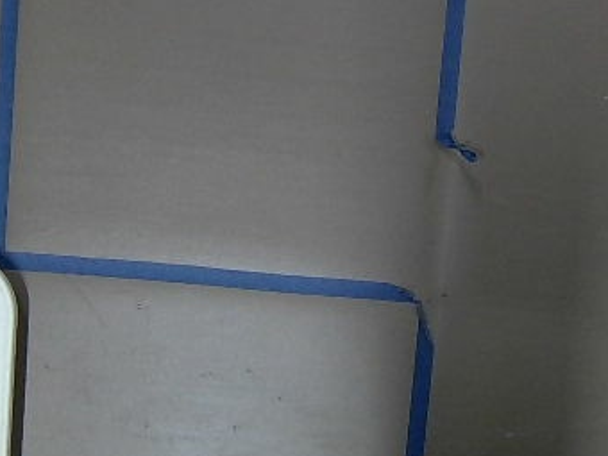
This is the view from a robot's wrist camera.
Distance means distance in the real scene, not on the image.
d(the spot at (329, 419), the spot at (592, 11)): 26.7 cm
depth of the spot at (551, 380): 45.0 cm
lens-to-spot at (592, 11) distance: 44.1 cm
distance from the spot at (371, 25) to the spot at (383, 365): 18.7 cm
